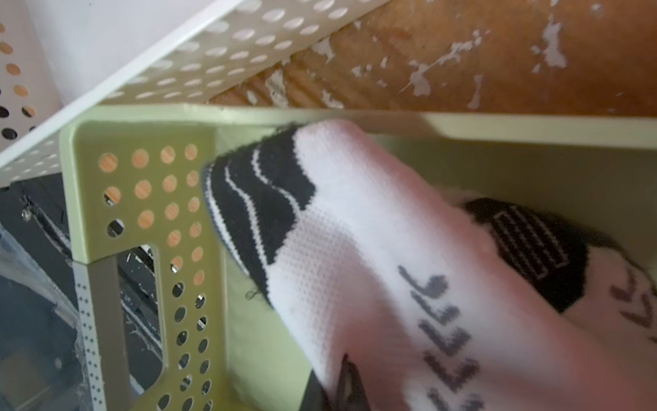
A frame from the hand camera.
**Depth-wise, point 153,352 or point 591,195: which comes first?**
point 591,195

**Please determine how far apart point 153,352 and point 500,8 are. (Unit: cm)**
32.4

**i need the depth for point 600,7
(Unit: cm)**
13.1

